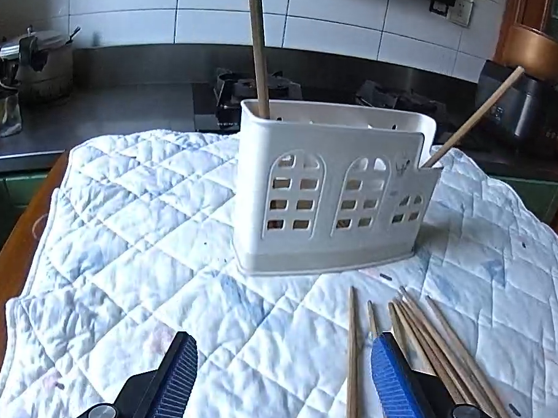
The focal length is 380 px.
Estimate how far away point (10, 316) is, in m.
0.24
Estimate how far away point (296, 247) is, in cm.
33.3
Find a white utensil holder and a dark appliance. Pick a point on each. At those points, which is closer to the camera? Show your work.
White utensil holder: pixel (333, 186), depth ≈ 30.2 cm
Dark appliance: pixel (530, 119), depth ≈ 86.6 cm
Compare the depths: 30.2 < 86.6
Answer: white utensil holder
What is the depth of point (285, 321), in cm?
29.8
